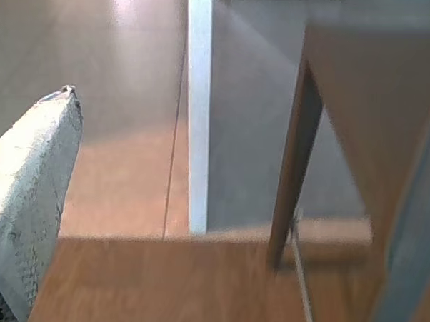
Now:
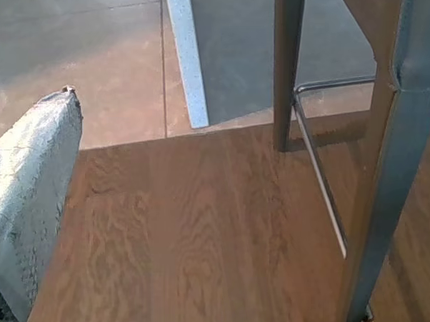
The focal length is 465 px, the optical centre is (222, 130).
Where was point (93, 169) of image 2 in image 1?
[87, 260]
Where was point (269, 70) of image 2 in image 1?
[271, 185]
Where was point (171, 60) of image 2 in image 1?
[180, 160]
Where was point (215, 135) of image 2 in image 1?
[210, 244]
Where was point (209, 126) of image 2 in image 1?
[206, 232]
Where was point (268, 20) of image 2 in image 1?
[276, 136]
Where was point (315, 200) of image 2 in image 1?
out of view
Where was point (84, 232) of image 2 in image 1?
out of view
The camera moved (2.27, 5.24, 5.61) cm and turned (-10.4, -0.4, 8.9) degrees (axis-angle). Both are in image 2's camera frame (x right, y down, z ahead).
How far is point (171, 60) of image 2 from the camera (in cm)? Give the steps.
In image 1: (180, 160)
Lens distortion: small
Corrected for the turn = (180, 160) rotated by (10.4, 0.4, -8.9) degrees = (182, 82)
Disparity in y = 82 - 60 = 22 px
Pixels from centre = 82 - 130 = -48 px
Depth = (focal length * move down - pixels from centre * move ahead) / disparity = (465 * 5.24 - (-48) * 5.61) / 22 = (2436.6 - (-269.28)) / 22 = 2705.88 / 22 = 123.0 cm
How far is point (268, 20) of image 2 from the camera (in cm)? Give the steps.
In image 1: (276, 136)
Lens distortion: small
Corrected for the turn = (276, 136) rotated by (10.4, 0.4, -8.9) degrees = (274, 42)
Disparity in y = 42 - 20 = 22 px
Pixels from centre = 42 - 130 = -88 px
Depth = (focal length * move down - pixels from centre * move ahead) / disparity = (465 * 5.24 - (-88) * 5.61) / 22 = (2436.6 - (-493.68)) / 22 = 2930.28 / 22 = 133.2 cm
